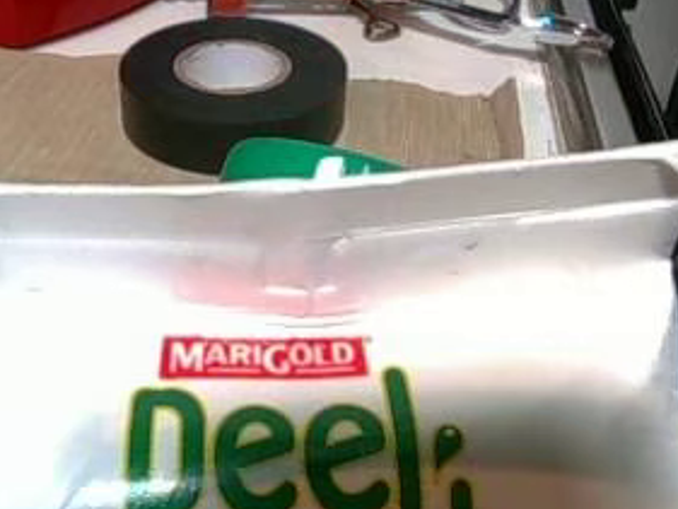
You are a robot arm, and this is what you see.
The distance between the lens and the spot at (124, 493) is 3 inches.
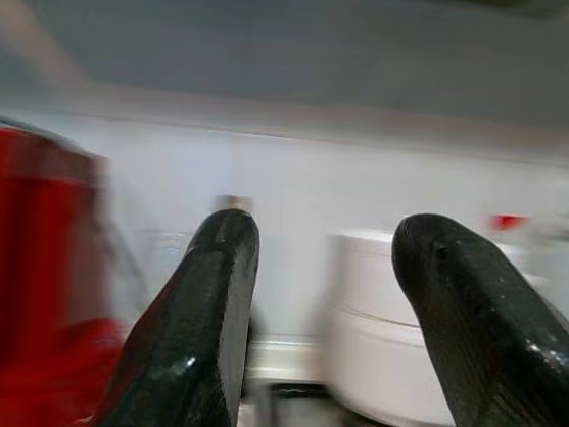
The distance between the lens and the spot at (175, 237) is 18 inches.
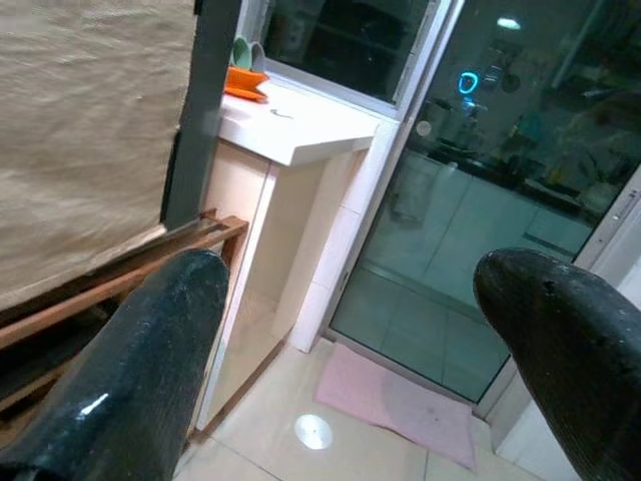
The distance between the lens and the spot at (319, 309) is 52 inches.
